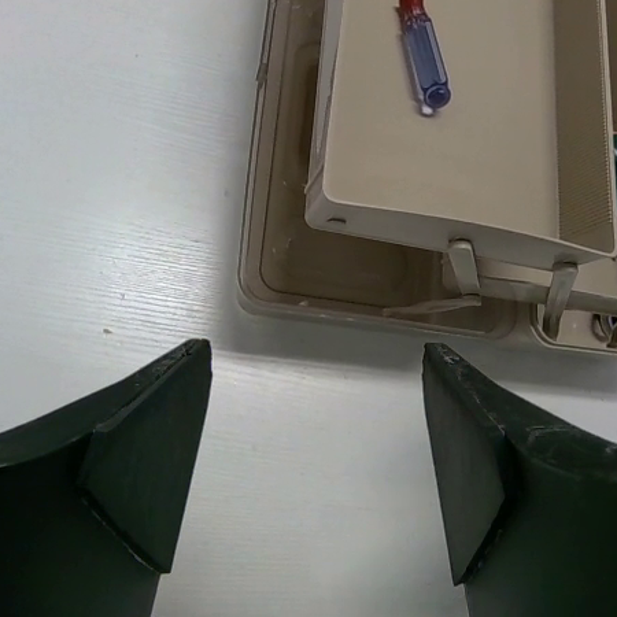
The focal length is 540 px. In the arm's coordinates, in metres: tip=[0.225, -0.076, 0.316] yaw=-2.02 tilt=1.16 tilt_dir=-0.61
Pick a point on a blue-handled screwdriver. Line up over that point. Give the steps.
Blue-handled screwdriver: at (418, 33)
Spot straight below the gripper: (192, 402)
Error right in the image ≈ 0.090 m
Error up in the image ≈ 0.201 m
Image right, in the arm's axes = (cos(yaw), sin(yaw)) = (cos(-2.02), sin(-2.02)) = (-0.434, -0.901)
Image up, in the arm's axes = (-sin(yaw), cos(yaw)) = (0.901, -0.434)
Move = error right × image right + error up × image up = 0.090 × (-0.434, -0.901) + 0.201 × (0.901, -0.434) = (0.142, -0.168) m
Goal = tip + move = (0.225, -0.076) + (0.142, -0.168) = (0.367, -0.244) m
Length of the move = √(0.142² + (-0.168)²) = 0.220 m
Lined up to begin with (within 0.02 m)? 0.220 ≥ 0.02, so no
